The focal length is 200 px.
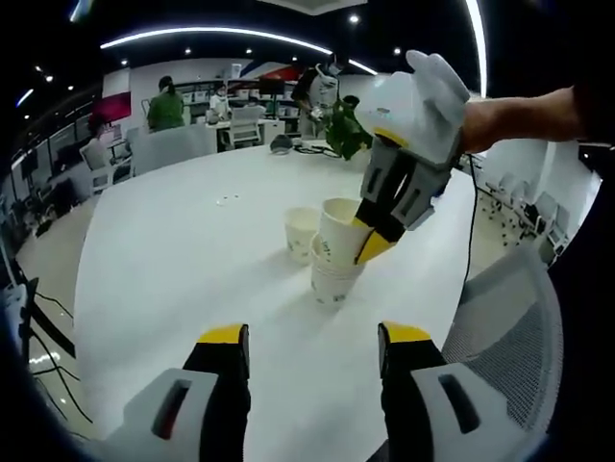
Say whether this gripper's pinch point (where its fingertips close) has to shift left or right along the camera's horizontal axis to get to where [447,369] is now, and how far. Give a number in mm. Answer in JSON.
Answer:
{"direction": "right", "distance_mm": 52}

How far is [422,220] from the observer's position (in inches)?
6.66

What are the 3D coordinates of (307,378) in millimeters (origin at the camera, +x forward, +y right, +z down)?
(200, -7, 178)

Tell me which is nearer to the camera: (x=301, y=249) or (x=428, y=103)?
(x=428, y=103)

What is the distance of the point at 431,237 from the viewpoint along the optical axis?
483 millimetres

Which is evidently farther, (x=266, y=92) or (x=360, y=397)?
(x=266, y=92)

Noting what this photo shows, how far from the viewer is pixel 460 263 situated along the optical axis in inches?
15.77

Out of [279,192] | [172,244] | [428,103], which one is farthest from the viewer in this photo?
[279,192]

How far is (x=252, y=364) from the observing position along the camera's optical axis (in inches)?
8.17

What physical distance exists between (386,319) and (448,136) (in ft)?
0.869

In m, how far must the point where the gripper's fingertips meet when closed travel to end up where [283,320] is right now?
0.168

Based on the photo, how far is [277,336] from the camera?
24.6 cm

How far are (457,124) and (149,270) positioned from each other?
19.19 inches

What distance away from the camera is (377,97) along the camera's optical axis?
0.111m

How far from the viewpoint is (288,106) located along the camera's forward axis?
16.377 feet

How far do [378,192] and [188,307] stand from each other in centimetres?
30.8

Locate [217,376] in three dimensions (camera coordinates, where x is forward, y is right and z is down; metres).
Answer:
(0.055, -0.036, 0.054)

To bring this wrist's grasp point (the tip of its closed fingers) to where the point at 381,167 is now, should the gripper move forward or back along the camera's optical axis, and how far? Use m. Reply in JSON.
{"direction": "forward", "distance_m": 0.059}

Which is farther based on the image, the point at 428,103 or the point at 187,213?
the point at 187,213

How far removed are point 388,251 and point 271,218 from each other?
0.924ft

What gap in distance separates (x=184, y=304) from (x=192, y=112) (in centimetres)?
505.5

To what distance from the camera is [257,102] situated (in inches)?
170.72

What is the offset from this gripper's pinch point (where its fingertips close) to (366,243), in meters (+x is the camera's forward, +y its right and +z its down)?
(0.080, 0.057, -0.039)

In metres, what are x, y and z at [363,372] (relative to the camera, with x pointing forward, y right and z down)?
(0.209, 0.064, 0.179)

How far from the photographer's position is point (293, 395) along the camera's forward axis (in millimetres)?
181

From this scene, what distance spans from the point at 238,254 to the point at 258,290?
9.7 cm

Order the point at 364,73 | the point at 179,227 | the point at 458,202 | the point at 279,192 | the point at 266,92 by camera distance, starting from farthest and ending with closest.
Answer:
the point at 364,73 > the point at 266,92 > the point at 458,202 > the point at 279,192 > the point at 179,227
